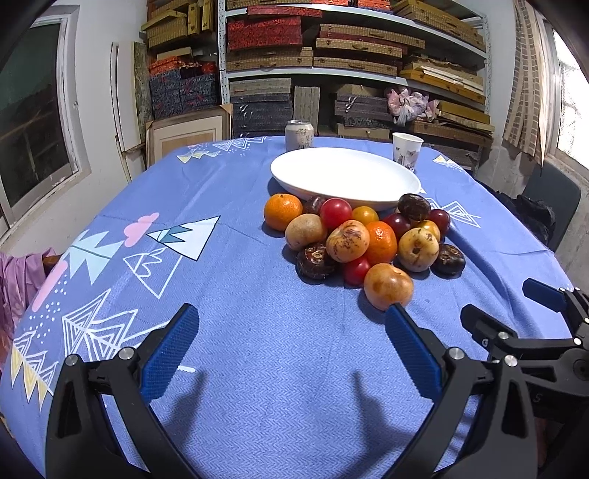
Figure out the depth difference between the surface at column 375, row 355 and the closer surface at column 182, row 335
The surface at column 375, row 355 is 2.3 in farther back.
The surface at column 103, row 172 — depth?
38.1 in, roughly.
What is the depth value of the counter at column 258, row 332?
It's roughly 6.6 in from the lens.
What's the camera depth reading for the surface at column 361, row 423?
The surface at column 361, row 423 sits about 4.2 in away.
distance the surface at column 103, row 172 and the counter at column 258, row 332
Straight line: 57.2 in.
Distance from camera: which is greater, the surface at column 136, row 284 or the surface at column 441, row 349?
The surface at column 136, row 284, by depth.
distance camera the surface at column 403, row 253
Its depth is about 8.4 in.
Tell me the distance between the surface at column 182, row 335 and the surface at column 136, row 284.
I'd say 6.6 in.
